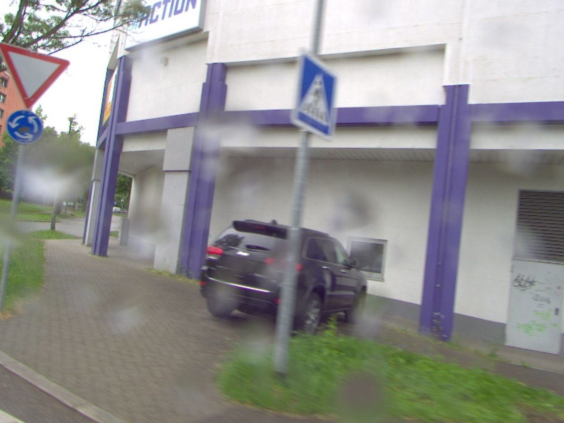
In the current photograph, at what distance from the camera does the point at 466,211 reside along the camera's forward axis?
12042 millimetres

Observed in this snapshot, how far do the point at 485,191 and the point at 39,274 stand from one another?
10844 mm

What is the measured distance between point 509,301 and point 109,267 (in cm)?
1100

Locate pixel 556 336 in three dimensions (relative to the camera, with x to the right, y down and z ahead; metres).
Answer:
(6.67, 2.91, 10.75)

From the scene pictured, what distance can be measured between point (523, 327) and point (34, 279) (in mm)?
11095

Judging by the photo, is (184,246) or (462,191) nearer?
(462,191)

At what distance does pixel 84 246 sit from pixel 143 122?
23.5 ft

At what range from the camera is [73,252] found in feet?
53.8

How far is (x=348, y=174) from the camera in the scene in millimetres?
13592

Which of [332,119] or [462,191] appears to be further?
[462,191]

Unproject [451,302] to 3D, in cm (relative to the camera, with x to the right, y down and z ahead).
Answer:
(374, 193, 983)

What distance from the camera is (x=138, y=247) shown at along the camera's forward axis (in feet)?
66.2

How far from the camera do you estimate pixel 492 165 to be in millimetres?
11893

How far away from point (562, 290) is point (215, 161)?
9668mm

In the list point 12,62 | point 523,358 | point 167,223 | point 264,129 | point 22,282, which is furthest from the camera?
point 167,223

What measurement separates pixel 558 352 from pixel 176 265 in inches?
408

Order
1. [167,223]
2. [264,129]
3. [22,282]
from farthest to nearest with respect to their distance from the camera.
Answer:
[167,223], [264,129], [22,282]

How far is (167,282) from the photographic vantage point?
37.3 ft

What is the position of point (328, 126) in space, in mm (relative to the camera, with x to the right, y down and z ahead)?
(502, -882, 4884)

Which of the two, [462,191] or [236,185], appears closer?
[462,191]

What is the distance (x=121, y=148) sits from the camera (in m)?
16.4

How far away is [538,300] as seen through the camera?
11011 millimetres

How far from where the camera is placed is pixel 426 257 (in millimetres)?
12333
